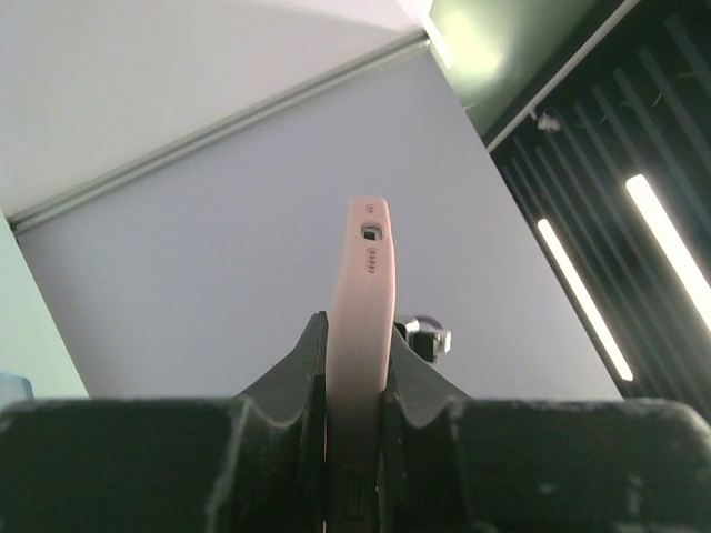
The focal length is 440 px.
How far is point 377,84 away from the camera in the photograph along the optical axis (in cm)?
97.0

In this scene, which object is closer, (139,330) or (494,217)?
(139,330)

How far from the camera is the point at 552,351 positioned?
3.037ft

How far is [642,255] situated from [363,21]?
83.38 inches

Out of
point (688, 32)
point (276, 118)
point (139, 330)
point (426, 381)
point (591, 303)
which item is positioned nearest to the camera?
point (426, 381)

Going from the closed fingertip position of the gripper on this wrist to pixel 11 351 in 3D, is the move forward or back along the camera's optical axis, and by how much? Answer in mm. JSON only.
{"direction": "forward", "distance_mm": 489}

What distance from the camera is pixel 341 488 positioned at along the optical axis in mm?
90

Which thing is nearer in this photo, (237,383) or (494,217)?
(237,383)

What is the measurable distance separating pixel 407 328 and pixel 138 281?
73.1 centimetres

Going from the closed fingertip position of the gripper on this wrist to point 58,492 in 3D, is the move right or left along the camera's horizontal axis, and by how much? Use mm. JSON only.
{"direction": "left", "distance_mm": 20}

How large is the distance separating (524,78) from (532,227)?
1.073m

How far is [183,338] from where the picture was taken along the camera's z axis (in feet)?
2.860

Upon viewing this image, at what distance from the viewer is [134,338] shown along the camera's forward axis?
0.864 metres

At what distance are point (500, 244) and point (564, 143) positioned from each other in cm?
192.5

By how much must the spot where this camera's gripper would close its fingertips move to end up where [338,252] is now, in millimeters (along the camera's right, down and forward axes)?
(-43, -54, 766)

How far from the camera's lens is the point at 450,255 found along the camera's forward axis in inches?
36.68

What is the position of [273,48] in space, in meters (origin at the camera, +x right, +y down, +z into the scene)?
(-0.156, -0.405, 0.787)

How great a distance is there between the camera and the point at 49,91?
0.621 m

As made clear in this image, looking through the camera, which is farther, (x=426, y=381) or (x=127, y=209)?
(x=127, y=209)

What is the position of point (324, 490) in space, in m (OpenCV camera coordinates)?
(-0.007, 0.046, 0.090)

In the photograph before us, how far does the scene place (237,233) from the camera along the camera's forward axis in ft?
2.972

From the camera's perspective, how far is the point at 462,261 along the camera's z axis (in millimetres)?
932

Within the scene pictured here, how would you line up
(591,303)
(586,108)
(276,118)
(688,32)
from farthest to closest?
(591,303) → (586,108) → (688,32) → (276,118)

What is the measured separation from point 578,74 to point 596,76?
114 millimetres

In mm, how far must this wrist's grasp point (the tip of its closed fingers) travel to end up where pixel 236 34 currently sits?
716

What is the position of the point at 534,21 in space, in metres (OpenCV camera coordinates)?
(0.819, -1.159, 2.005)

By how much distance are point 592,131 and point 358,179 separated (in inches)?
71.70
